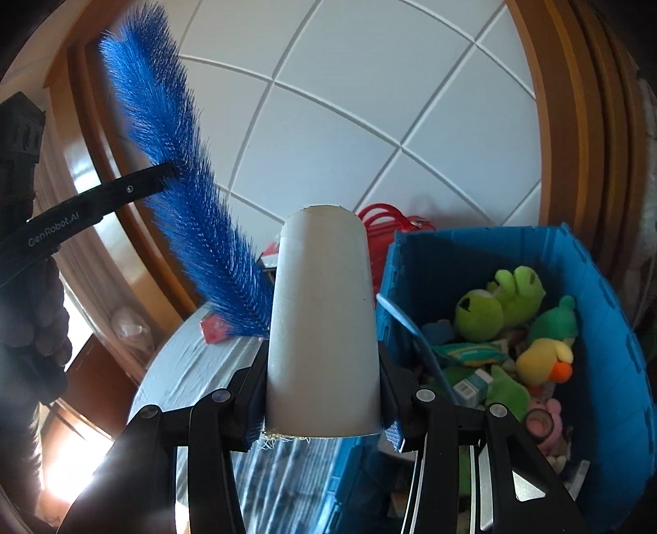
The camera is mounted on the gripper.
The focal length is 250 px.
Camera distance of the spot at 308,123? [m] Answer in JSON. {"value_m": 0.636}
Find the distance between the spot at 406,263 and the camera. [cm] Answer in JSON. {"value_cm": 46.7}
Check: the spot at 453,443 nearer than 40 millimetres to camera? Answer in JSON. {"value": false}
